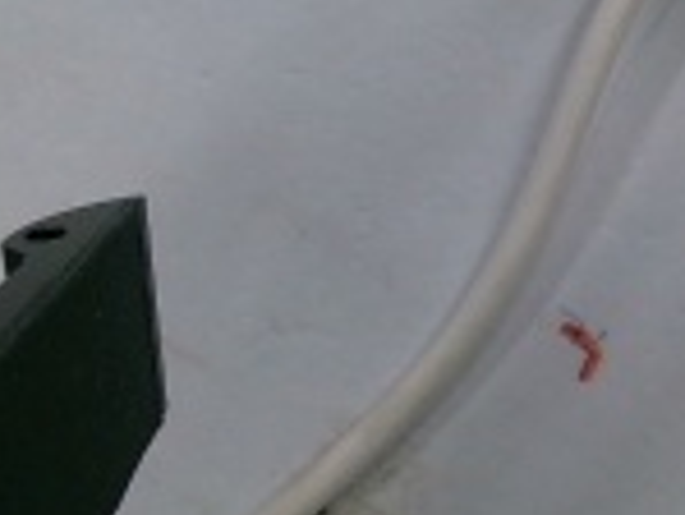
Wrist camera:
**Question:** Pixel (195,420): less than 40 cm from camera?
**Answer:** yes

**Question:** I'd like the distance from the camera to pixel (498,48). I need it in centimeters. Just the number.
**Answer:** 19.3

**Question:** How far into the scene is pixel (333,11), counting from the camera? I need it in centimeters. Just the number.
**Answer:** 20.0

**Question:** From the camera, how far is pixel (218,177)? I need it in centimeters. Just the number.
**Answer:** 20.0

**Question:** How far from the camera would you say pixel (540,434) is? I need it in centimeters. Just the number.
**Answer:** 18.2

